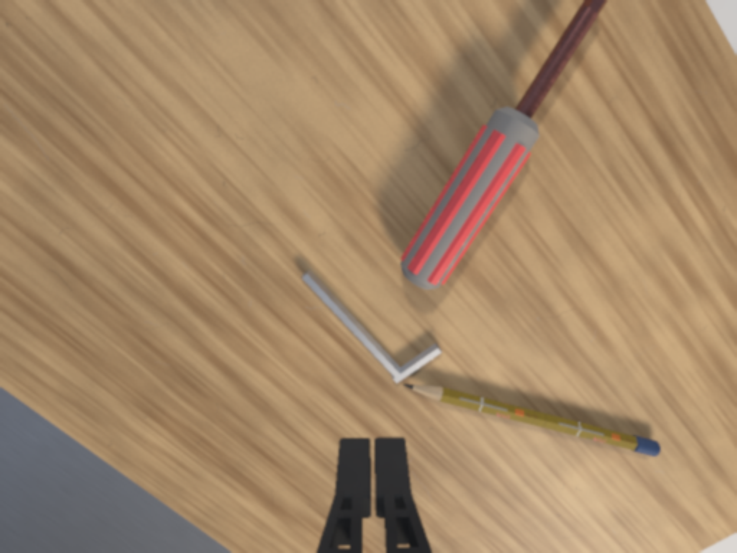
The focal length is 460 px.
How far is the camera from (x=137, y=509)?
1155 mm

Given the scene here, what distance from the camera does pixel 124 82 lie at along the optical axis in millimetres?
188

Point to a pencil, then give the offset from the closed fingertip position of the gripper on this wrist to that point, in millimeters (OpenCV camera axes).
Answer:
[540,419], offset (87, 22, 97)

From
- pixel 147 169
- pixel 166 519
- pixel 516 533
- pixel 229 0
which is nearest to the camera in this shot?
pixel 229 0

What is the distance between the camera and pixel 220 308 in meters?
0.224

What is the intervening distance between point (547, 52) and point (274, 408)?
20.9 centimetres

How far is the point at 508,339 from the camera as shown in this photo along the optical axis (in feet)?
0.755

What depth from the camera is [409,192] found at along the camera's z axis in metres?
0.204

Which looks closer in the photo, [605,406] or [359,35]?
[359,35]

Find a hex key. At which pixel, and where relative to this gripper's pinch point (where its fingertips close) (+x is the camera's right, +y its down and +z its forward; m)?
[364, 336], offset (-0.003, -0.023, 0.083)

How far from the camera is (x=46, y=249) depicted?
214mm

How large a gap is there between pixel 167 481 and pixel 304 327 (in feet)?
0.419

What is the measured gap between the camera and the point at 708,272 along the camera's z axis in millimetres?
218

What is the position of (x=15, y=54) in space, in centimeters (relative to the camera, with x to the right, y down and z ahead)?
(-14.1, -8.9, 18.4)

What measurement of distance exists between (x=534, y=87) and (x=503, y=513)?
23.2 centimetres

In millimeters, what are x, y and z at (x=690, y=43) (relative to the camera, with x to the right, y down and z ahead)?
(127, -92, 183)

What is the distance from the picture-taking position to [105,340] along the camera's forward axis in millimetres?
230

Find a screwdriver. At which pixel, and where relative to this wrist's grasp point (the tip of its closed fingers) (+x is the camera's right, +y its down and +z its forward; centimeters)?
(488, 167), offset (4.5, -9.4, 3.9)

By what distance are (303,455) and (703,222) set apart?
22.9cm

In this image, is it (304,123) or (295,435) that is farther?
(295,435)
